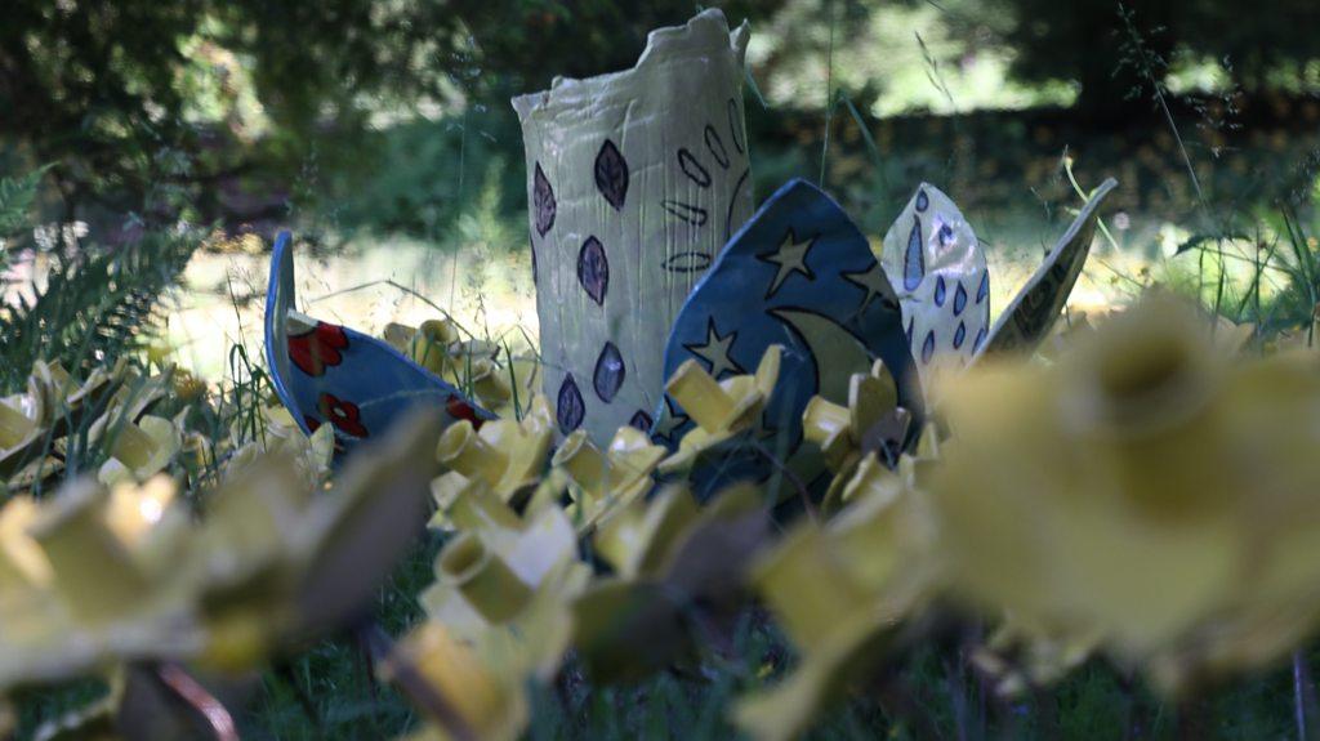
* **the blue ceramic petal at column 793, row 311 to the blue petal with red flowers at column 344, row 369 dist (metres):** 0.31
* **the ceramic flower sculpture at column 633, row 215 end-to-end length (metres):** 0.31
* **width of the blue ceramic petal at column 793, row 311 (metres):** 0.16
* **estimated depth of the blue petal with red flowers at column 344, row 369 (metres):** 1.30
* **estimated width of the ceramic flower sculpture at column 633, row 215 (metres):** 0.15
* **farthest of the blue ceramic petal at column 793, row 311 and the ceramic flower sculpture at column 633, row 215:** ceramic flower sculpture
